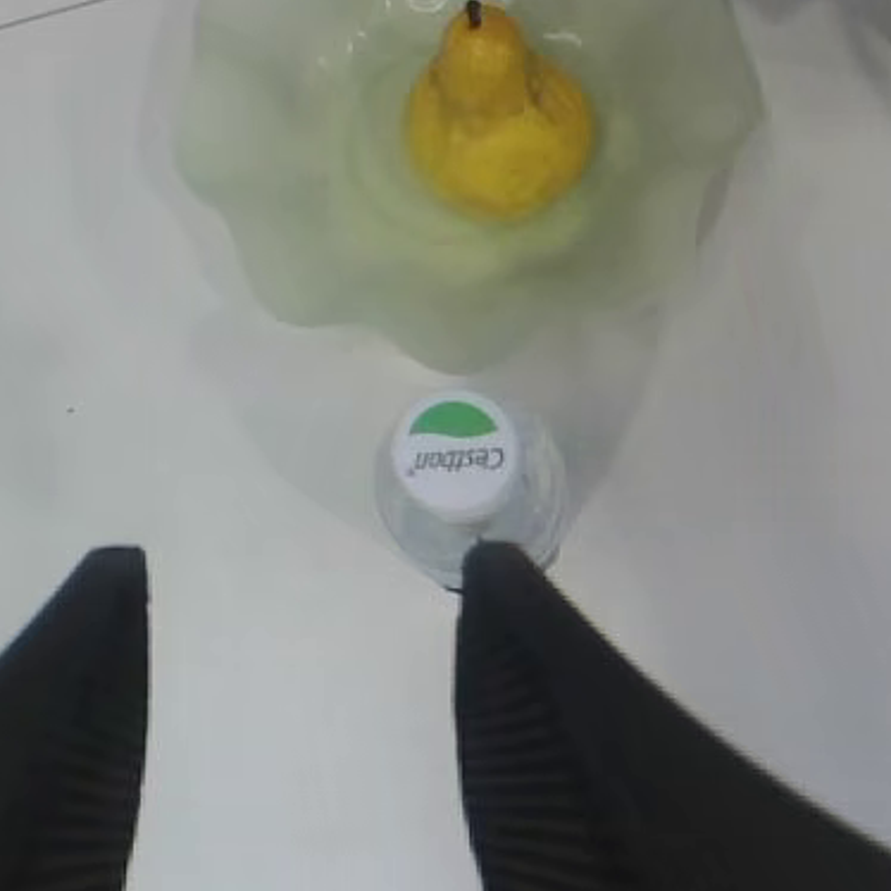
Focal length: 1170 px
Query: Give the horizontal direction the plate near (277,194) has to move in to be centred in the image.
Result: right
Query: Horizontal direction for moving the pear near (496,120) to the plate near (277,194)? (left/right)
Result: left
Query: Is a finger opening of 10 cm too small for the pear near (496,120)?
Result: no
